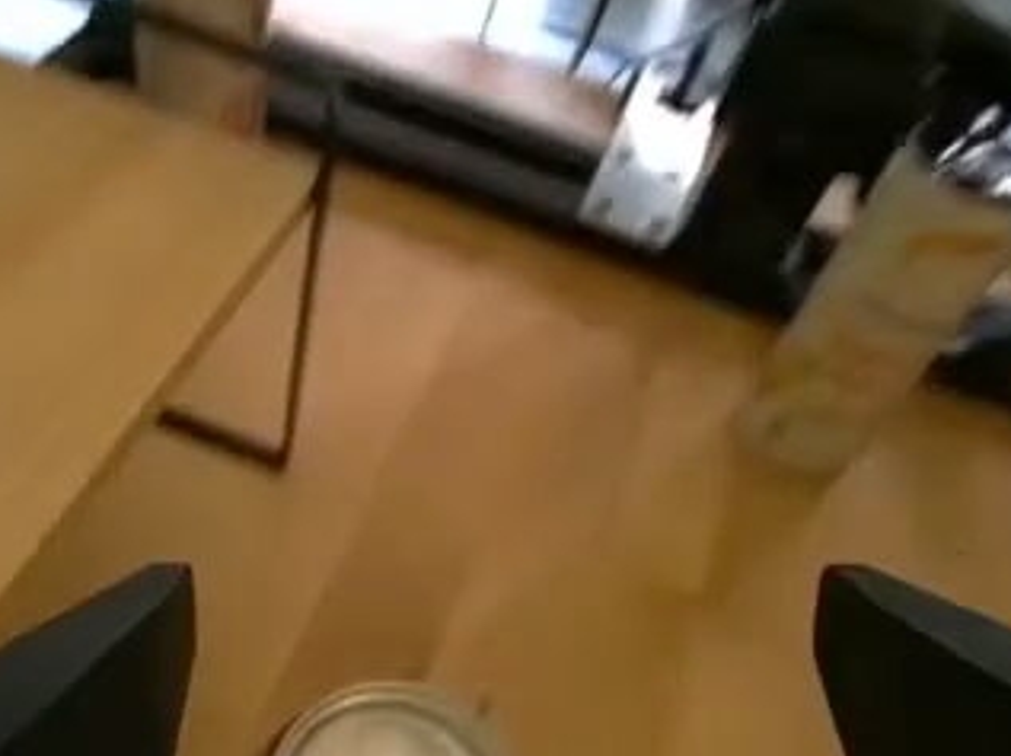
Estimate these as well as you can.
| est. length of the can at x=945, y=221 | 15.9 cm |
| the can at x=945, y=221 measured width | 5.6 cm |
